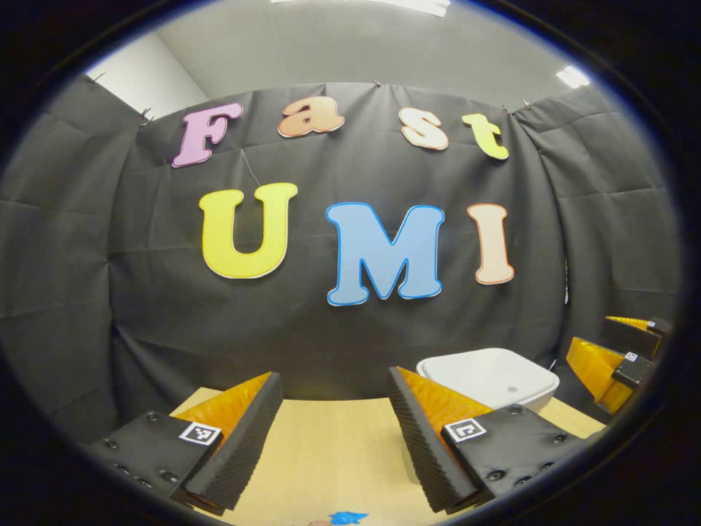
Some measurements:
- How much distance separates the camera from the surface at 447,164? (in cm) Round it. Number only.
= 76
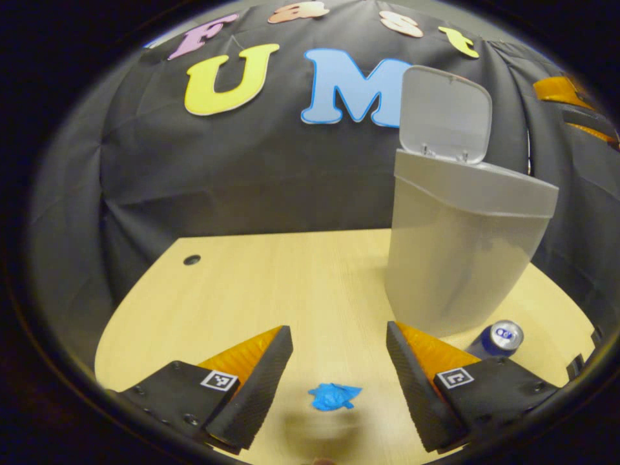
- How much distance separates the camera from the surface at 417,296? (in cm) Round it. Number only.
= 25
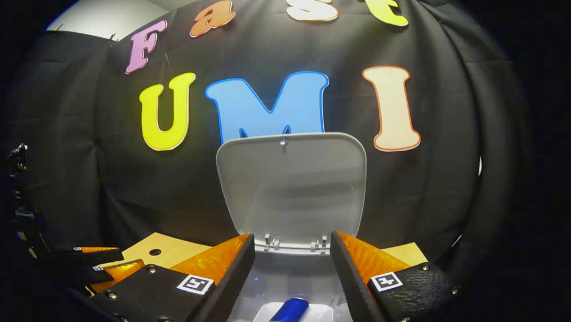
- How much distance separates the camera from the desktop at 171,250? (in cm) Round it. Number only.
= 52
